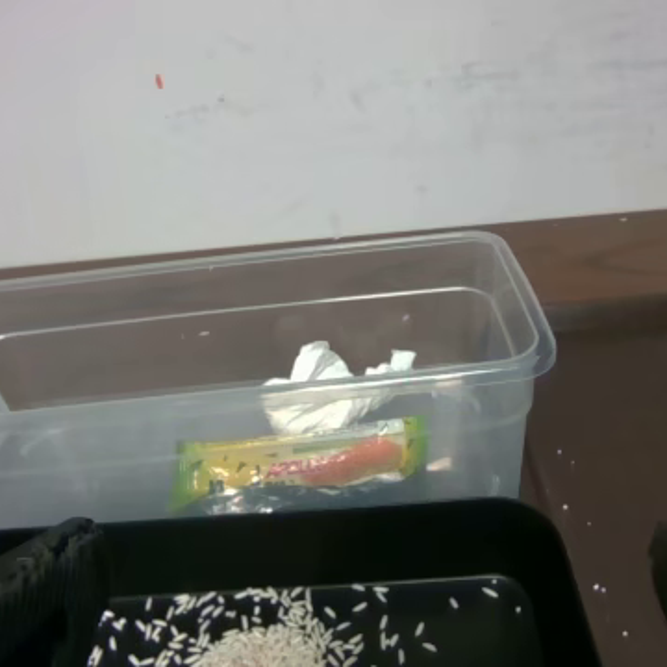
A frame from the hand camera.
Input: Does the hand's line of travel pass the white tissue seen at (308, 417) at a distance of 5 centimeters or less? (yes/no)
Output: no
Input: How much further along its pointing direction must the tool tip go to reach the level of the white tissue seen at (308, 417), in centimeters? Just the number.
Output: 13.2
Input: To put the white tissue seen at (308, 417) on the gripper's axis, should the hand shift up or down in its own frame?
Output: down
